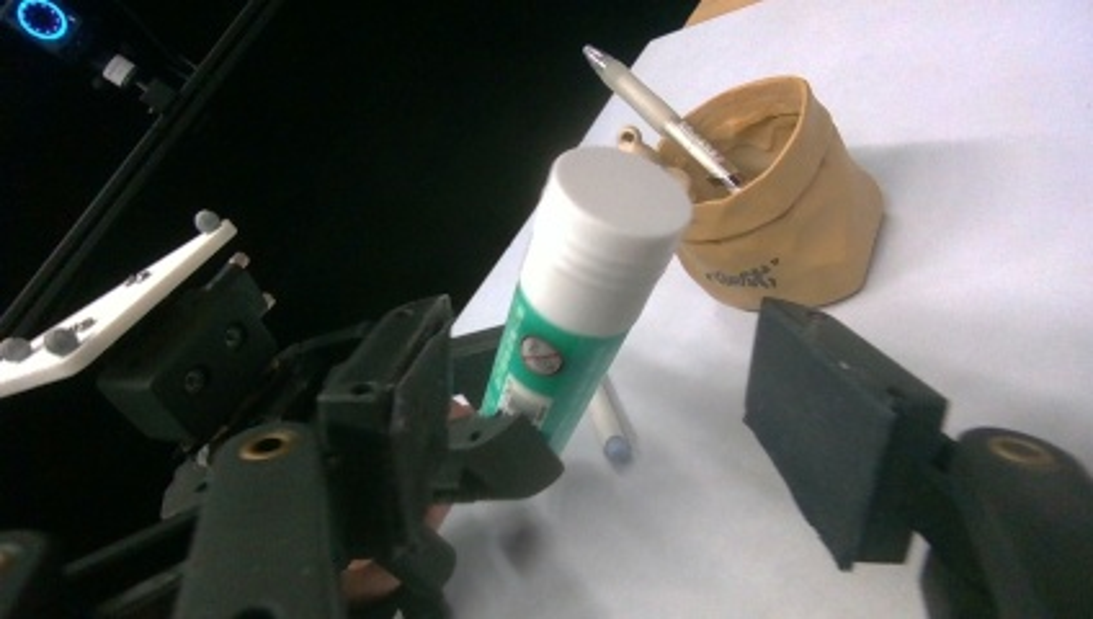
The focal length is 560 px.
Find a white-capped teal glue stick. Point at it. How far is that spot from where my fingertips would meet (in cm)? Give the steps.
Where the fingertips would meet: at (590, 341), depth ≈ 11.2 cm
White-capped teal glue stick: at (612, 212), depth ≈ 9.0 cm
Forward = object depth − fingertip depth = 9.0 − 11.2 = -2.2 cm
Right of the fingertips ≈ 0.2 cm
Down from the fingertips ≈ -2.2 cm
Distance = √(forward² + right² + down²) = √((-2.2)² + 0.2² + (-2.2)²) = 3.1 cm
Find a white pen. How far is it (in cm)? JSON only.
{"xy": [612, 70], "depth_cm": 25.0}
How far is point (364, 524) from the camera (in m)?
0.071
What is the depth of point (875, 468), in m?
0.068
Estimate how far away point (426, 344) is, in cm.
8.3
